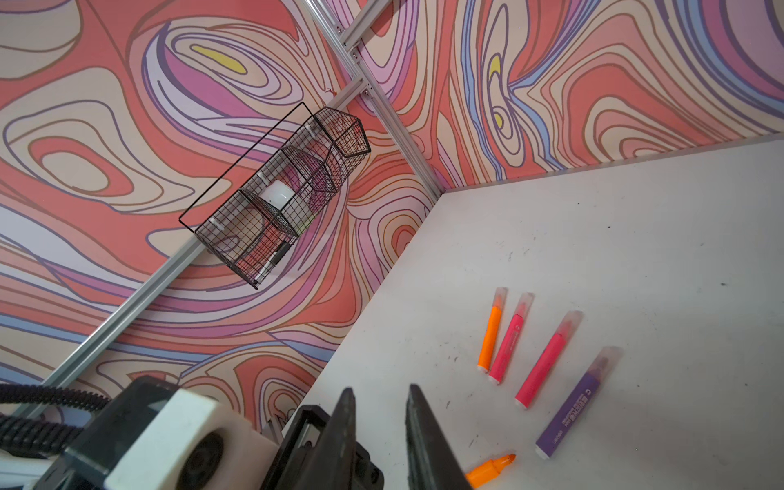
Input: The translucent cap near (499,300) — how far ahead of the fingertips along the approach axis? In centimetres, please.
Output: Around 30.3 centimetres.
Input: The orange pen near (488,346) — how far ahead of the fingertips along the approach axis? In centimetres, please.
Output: Around 23.8 centimetres.
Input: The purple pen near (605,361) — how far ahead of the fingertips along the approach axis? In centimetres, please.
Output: Around 16.2 centimetres.
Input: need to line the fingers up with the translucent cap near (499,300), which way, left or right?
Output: Right.
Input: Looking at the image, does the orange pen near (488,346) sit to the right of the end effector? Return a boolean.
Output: True
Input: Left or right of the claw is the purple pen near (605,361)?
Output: Right.
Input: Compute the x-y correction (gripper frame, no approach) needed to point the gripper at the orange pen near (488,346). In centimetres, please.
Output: 15.9 centimetres to the right, 21.7 centimetres down.
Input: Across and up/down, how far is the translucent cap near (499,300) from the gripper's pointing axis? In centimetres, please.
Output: 19.5 centimetres to the right, 18.8 centimetres down.
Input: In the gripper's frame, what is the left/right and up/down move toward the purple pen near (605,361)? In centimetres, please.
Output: 25.5 centimetres to the right, 16.1 centimetres down.
